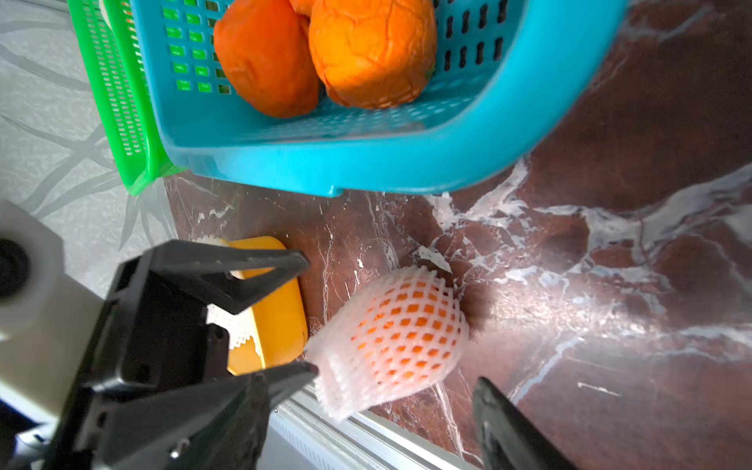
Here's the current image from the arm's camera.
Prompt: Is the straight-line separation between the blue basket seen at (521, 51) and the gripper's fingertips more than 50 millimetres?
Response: yep

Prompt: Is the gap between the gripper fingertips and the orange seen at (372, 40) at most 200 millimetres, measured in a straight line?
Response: yep

